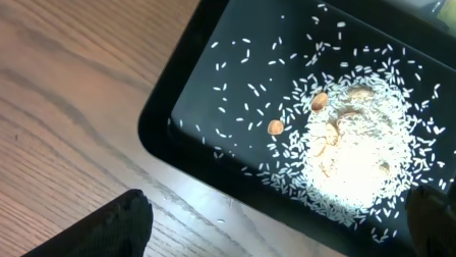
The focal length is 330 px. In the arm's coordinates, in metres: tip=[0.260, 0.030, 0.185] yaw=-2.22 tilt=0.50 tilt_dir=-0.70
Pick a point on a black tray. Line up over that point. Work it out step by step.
Black tray: at (202, 57)
Spot straight below the gripper: (266, 137)
Gap right in the image ≈ -0.058 m
Gap up in the image ≈ 0.068 m
Image right, in the arm's axes = (cos(yaw), sin(yaw)) = (cos(-2.22), sin(-2.22)) = (-0.605, -0.797)
Image up, in the arm's axes = (-sin(yaw), cos(yaw)) = (0.797, -0.605)
Move = gap right × image right + gap up × image up = -0.058 × (-0.605, -0.797) + 0.068 × (0.797, -0.605) = (0.089, 0.005) m
Target = tip + move = (0.260, 0.030) + (0.089, 0.005) = (0.349, 0.035) m
Distance to move = √(0.089² + 0.005²) = 0.089 m
Lined up before the move (within 0.02 m)? 0.089 ≥ 0.02, so no
